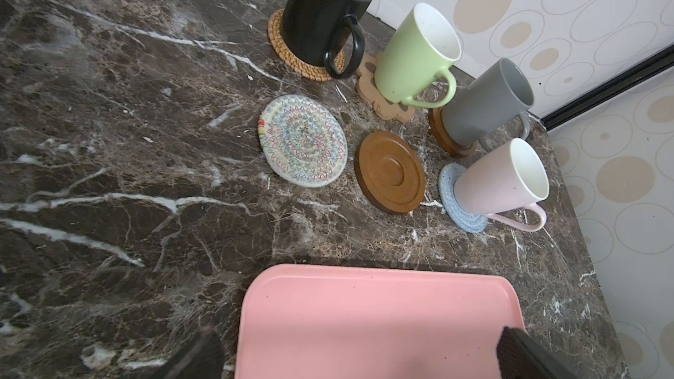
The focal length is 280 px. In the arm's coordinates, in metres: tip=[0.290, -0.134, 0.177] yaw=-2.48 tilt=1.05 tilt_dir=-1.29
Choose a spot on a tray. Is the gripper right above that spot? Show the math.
Tray: at (353, 293)
Spot straight below the gripper: (245, 345)
Offset right in the image ≈ 0.098 m
Offset up in the image ≈ 0.043 m
Image right, in the arm's axes = (cos(yaw), sin(yaw)) = (cos(-2.48), sin(-2.48)) = (-0.789, -0.614)
Image up, in the arm's axes = (-sin(yaw), cos(yaw)) = (0.614, -0.789)
Move = offset right · image right + offset up · image up = 0.098 · (-0.789, -0.614) + 0.043 · (0.614, -0.789) = (-0.051, -0.094) m
New position = tip + move = (0.290, -0.134) + (-0.051, -0.094) = (0.239, -0.228) m
Length of the move = √((-0.051)² + (-0.094)²) = 0.107 m
Lined up (within 0.02 m)? 0.107 ≥ 0.02, so no
